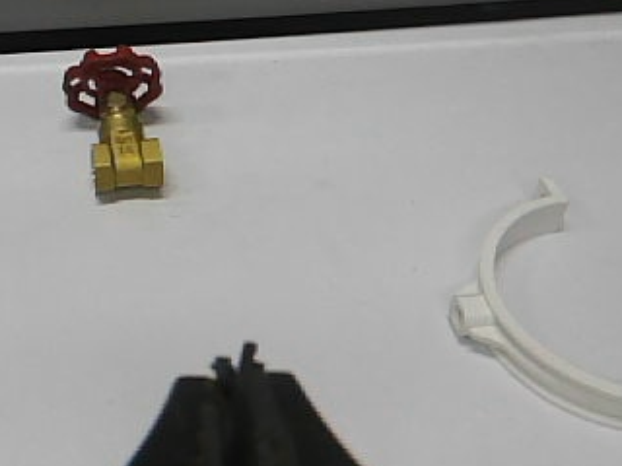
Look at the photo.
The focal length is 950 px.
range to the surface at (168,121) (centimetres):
51
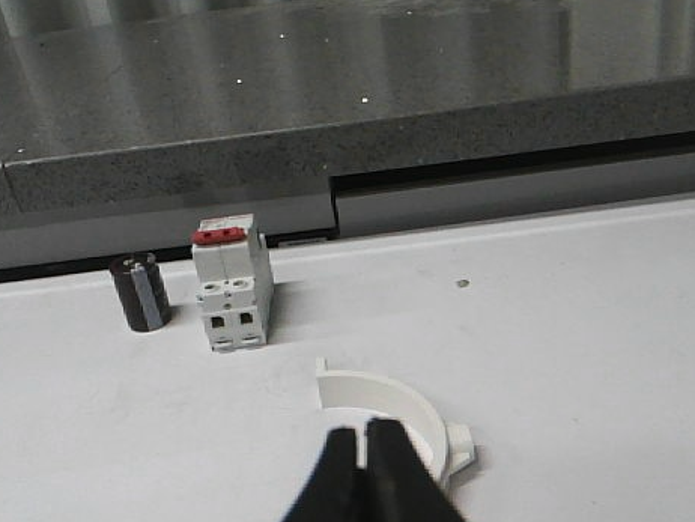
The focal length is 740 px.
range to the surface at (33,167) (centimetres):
53
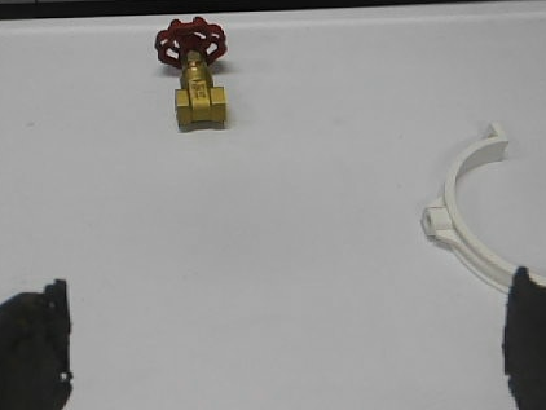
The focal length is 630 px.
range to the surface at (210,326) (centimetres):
35
